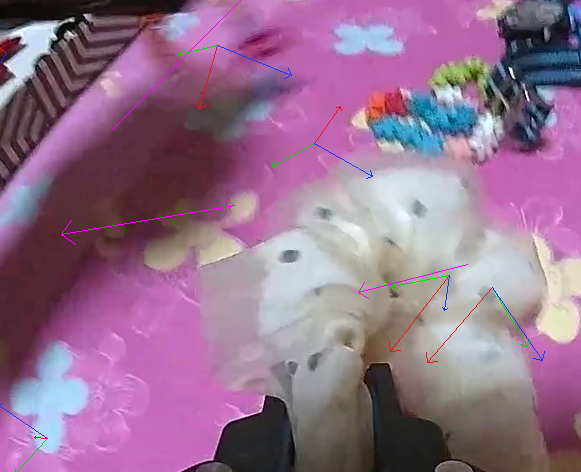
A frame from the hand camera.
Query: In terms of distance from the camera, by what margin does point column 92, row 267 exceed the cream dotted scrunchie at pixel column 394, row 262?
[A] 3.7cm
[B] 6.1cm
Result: B
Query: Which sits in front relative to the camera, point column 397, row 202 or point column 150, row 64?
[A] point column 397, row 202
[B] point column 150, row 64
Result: A
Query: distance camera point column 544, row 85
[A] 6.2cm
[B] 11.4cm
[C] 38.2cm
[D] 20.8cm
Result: D
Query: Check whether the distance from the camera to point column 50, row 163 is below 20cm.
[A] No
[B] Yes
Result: A
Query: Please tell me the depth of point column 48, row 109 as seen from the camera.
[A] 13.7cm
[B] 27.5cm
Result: B
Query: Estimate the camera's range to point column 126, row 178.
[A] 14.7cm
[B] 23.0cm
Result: B
